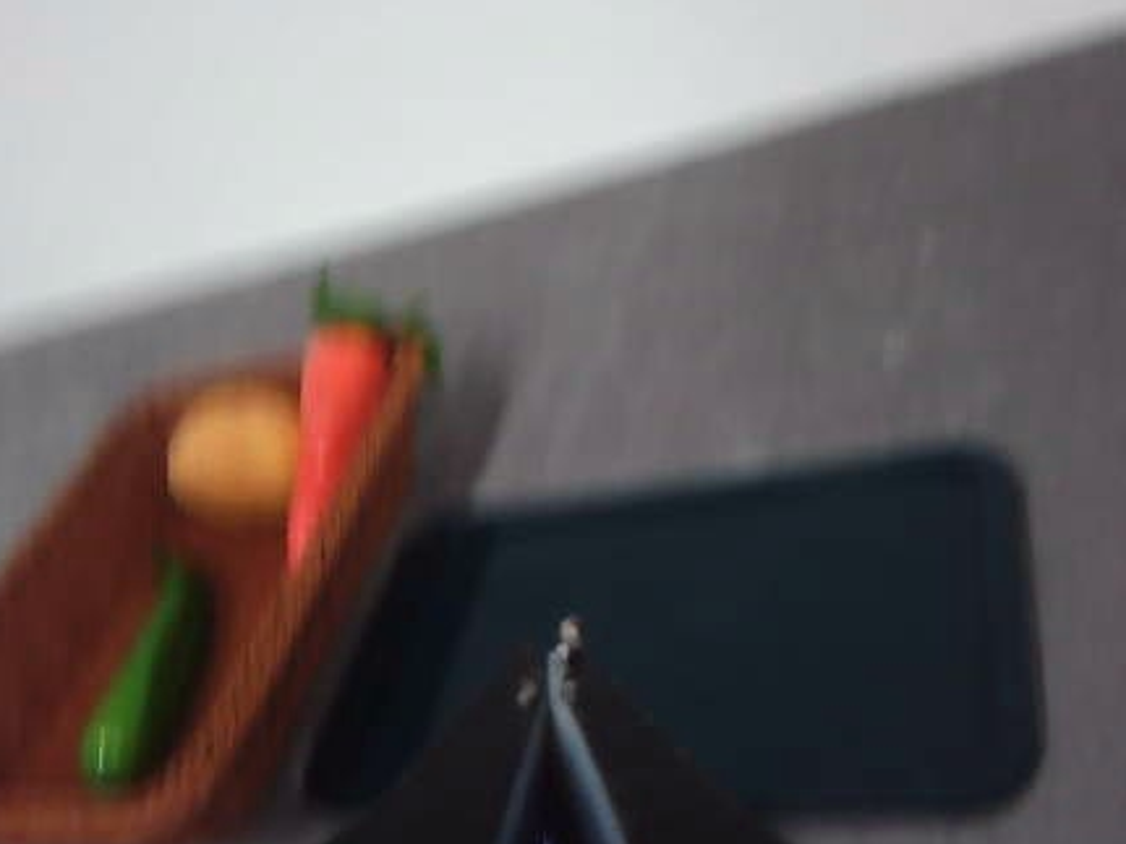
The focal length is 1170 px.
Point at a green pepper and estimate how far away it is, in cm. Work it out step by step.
Position in the image: (129, 730)
Edge pixels: (122, 667), (190, 700)
Size in the image = sqrt((190 - 122)^2 + (700 - 667)^2) = 76 px
Physical size: about 3.2 cm
Distance from the camera = focal length * physical size / size in the image = 1170 * 3.2 / 76 = 49.3 cm
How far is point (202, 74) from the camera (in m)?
0.80
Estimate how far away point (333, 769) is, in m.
0.46
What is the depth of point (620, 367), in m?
0.60
